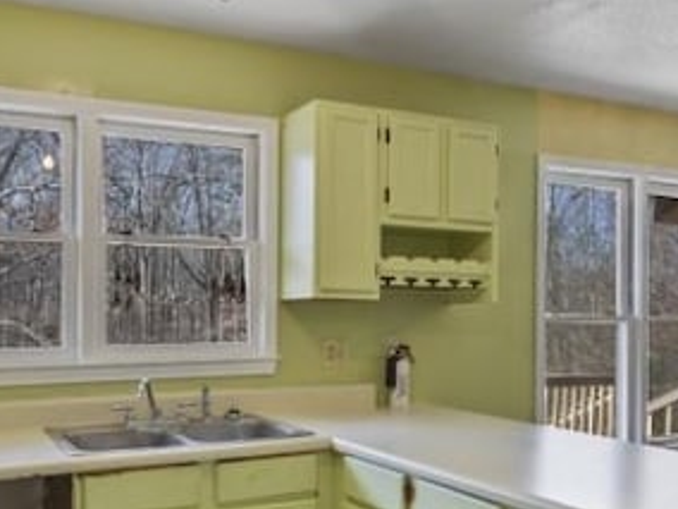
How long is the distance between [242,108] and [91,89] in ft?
2.00

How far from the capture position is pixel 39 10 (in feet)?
9.06

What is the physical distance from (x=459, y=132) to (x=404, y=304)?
0.77 meters

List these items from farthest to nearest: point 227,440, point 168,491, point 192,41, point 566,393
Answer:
point 566,393 → point 192,41 → point 227,440 → point 168,491

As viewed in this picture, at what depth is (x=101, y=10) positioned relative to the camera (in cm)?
281

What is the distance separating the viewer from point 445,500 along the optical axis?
203 centimetres

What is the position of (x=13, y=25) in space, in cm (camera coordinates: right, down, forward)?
(-117, -81, 271)

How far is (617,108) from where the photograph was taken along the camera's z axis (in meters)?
4.24

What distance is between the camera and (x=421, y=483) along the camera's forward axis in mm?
2128

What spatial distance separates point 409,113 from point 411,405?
1.24m

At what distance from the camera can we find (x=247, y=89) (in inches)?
125

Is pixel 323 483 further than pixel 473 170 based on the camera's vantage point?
No

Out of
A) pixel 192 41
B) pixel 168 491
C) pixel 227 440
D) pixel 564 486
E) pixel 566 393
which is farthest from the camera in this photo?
pixel 566 393

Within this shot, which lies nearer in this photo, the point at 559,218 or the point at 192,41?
the point at 192,41

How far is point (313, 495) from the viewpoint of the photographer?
2.45m

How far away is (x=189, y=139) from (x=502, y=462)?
5.75ft

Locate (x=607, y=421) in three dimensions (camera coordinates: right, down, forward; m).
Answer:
(1.41, 0.91, 4.16)

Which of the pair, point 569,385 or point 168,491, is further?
point 569,385

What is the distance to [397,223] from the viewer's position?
314 cm

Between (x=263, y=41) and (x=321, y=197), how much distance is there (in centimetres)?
72

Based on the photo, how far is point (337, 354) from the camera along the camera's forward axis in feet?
10.8

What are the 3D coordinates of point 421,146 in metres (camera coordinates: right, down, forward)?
(0.31, -0.42, 3.21)

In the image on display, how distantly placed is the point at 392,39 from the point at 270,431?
1.65 meters
